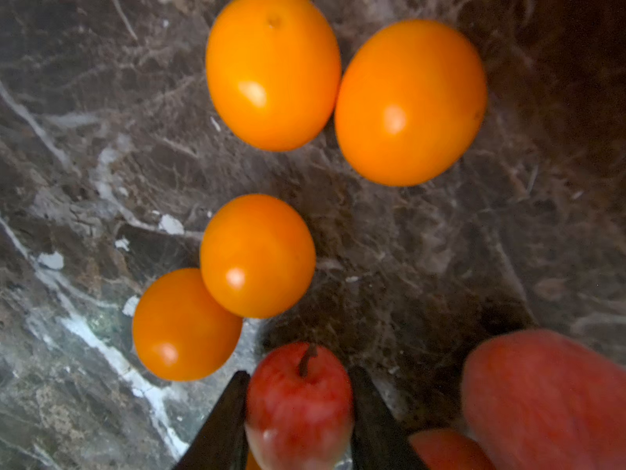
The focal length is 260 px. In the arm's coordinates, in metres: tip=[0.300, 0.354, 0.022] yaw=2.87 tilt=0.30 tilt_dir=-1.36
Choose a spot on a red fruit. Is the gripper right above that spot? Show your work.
Red fruit: at (298, 403)
Where the gripper would land: (300, 384)
Offset right in the image: about 0.002 m
Offset up in the image: about 0.011 m (measured in the arm's xy plane; from this camera angle, the point appears below the landing spot)
Image right, in the arm's axes = (cos(yaw), sin(yaw)) = (cos(2.87), sin(2.87)) = (-0.963, 0.268)
Image up, in the arm's axes = (-sin(yaw), cos(yaw)) = (-0.268, -0.963)
Move = offset right * image right + offset up * image up = 0.002 * (-0.963, 0.268) + 0.011 * (-0.268, -0.963) = (-0.005, -0.010) m
Target = tip + move = (0.300, 0.354) + (-0.005, -0.010) = (0.295, 0.344) m
Distance to move = sqrt((-0.005)^2 + (-0.010)^2) = 0.011 m
Lined up (within 0.02 m)? 0.011 < 0.02, so yes
